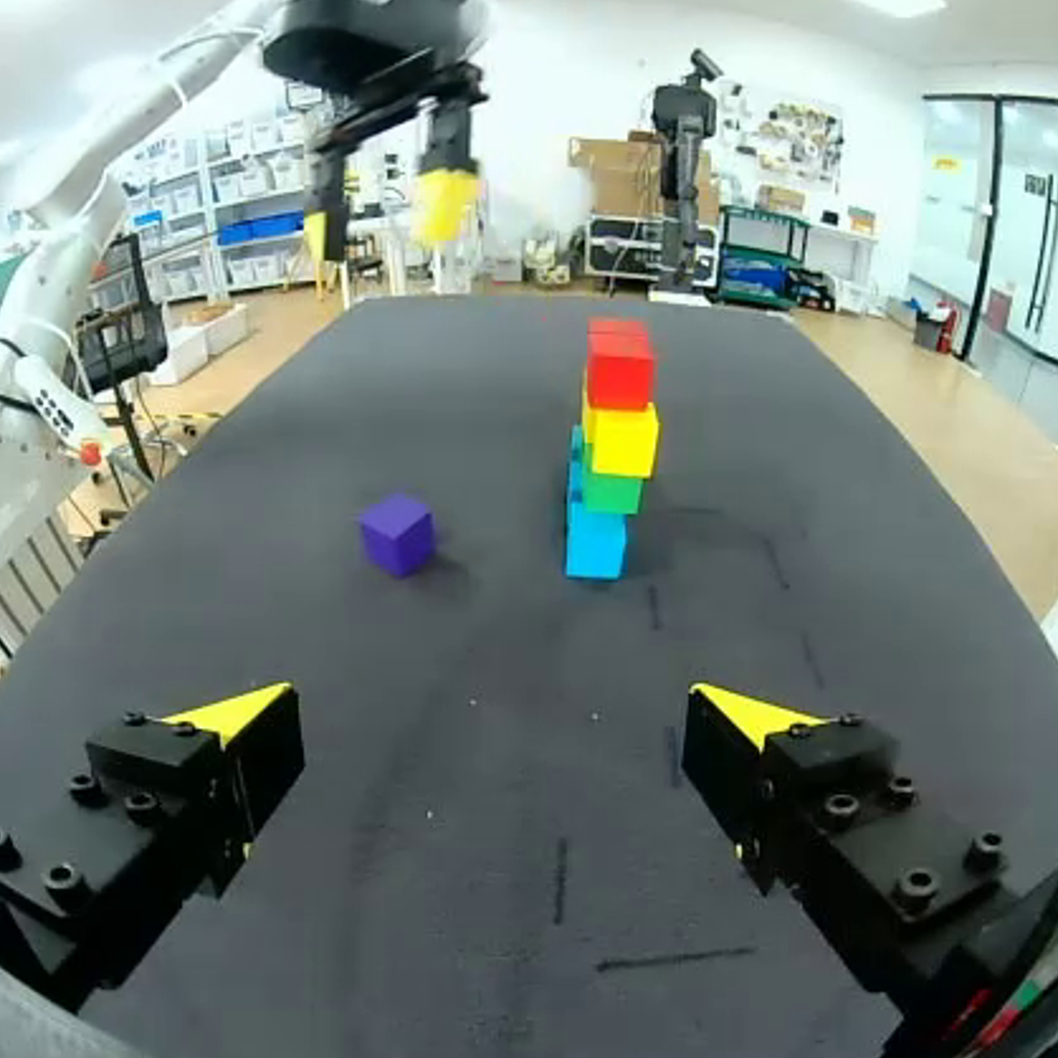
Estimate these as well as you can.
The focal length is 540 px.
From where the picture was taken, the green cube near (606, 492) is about 27.2 centimeters away.
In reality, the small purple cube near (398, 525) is 4.0 centimeters wide.
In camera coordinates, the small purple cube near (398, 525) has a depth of 28.5 centimeters.
